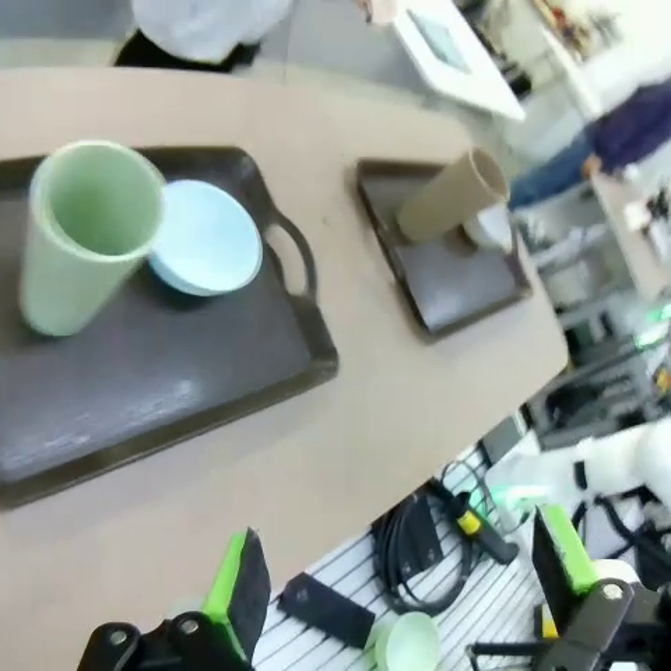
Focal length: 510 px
Q: Is the tan-brown cup at x=470, y=185 or the light blue bowl at x=208, y=248 the nearer one?
A: light blue bowl
Q: Determine the physical width of the tan-brown cup at x=470, y=185. Measure in millimeters. No need to be exact. Just the number.
A: 76
Q: What distance separates the pale green cup at x=97, y=206 from the camera? Measure in millimeters. No need to be exact. Just the number.
A: 320
Q: How long is the tan-brown cup at x=470, y=185 from one end to the other? Measure in millimeters. No need to be exact. Just the number.
A: 172
